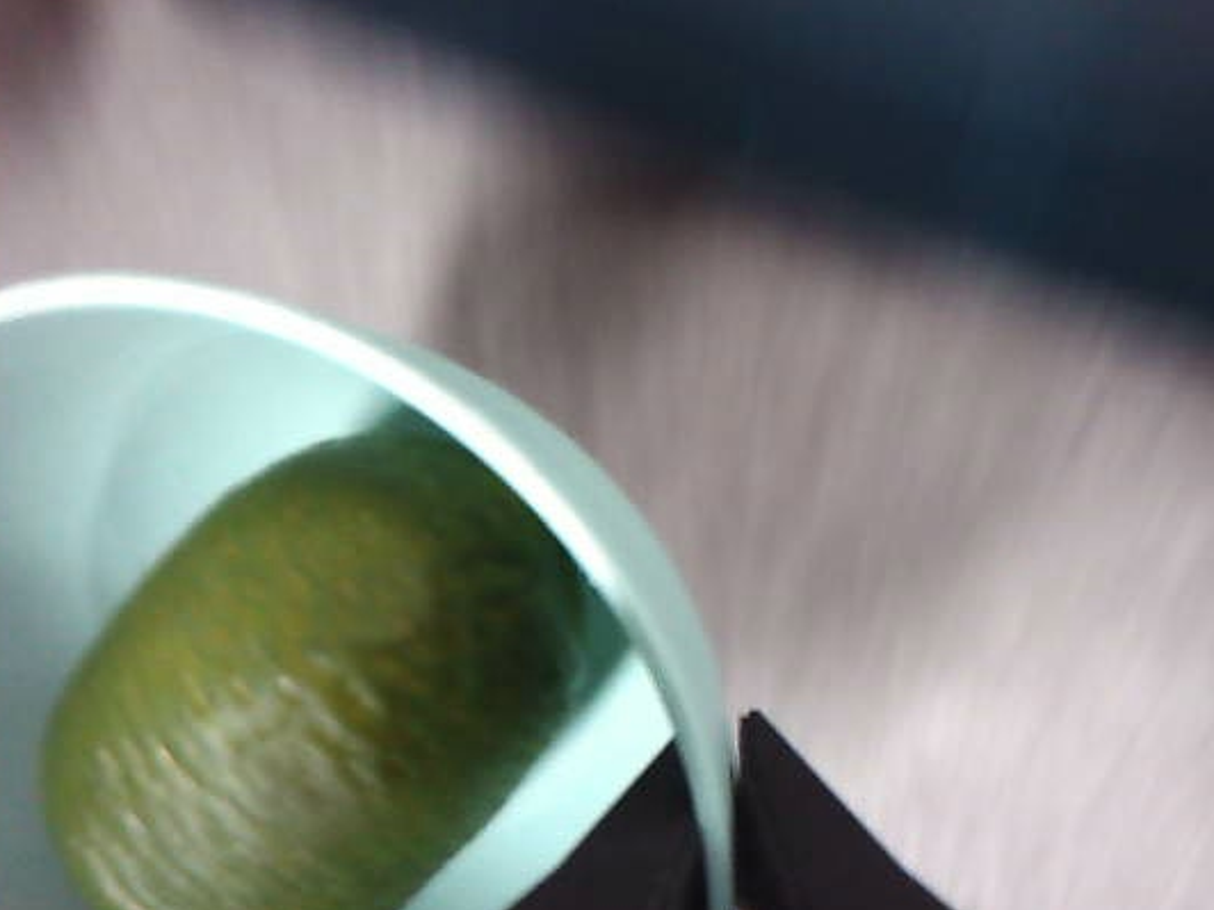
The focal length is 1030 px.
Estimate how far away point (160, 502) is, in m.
0.14
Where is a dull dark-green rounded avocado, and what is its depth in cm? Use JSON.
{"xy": [341, 673], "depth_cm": 11.2}
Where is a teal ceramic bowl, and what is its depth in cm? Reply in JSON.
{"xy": [138, 395], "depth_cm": 12.9}
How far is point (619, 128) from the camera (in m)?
0.18
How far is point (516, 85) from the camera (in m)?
0.18
